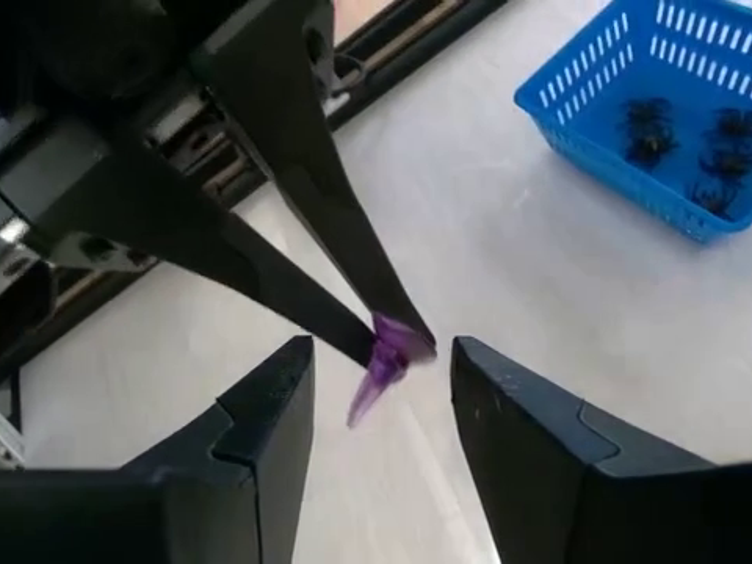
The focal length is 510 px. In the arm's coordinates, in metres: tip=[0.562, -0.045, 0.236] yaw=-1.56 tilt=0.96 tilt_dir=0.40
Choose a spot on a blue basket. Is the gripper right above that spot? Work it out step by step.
Blue basket: pixel (705, 54)
Going straight down, the gripper lands at: (398, 369)
Offset right in the image ≈ 0.138 m
Offset up in the image ≈ 0.241 m
Image right, in the arm's axes = (cos(yaw), sin(yaw)) = (cos(-1.56), sin(-1.56)) = (0.011, -1.000)
Image up, in the arm's axes = (-sin(yaw), cos(yaw)) = (1.000, 0.011)
Move = offset right × image right + offset up × image up = 0.138 × (0.011, -1.000) + 0.241 × (1.000, 0.011) = (0.243, -0.135) m
Goal = tip + move = (0.562, -0.045) + (0.243, -0.135) = (0.805, -0.180) m
Length of the move = √(0.243² + (-0.135)²) = 0.278 m
Lined up (within 0.02 m)? 0.278 ≥ 0.02, so no
